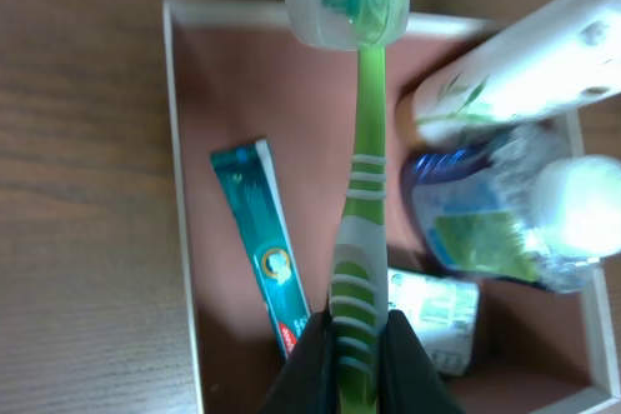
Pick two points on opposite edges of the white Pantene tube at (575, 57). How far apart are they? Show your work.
Actual span ≈ 4.4 cm
Opposite edges: (556, 1), (591, 101)
Span in pixels = sqrt((591 - 556)^2 + (101 - 1)^2) = 106 px
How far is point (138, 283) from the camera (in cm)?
21.3
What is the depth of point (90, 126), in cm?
21.3
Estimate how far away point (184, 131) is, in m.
0.228
